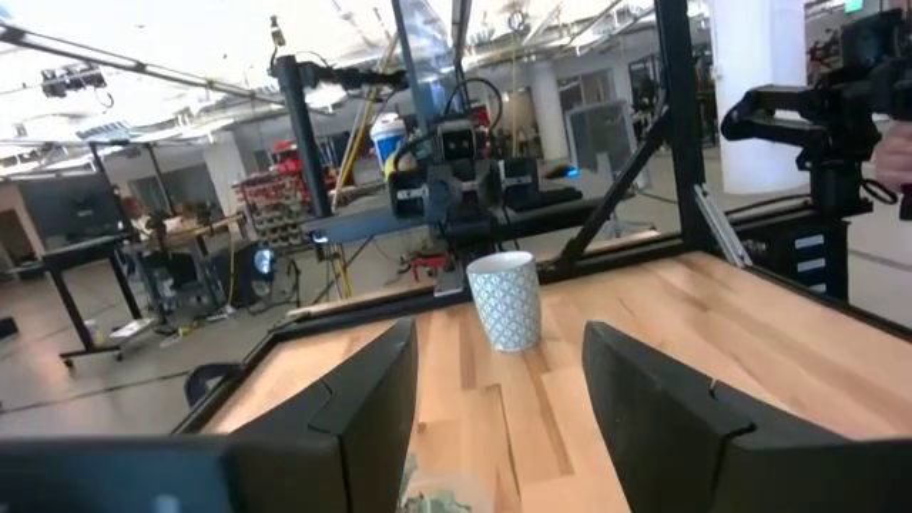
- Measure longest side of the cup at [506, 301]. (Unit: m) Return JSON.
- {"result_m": 0.121}
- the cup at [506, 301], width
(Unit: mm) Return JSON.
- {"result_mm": 71}
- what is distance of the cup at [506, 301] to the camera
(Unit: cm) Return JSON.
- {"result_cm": 50.0}
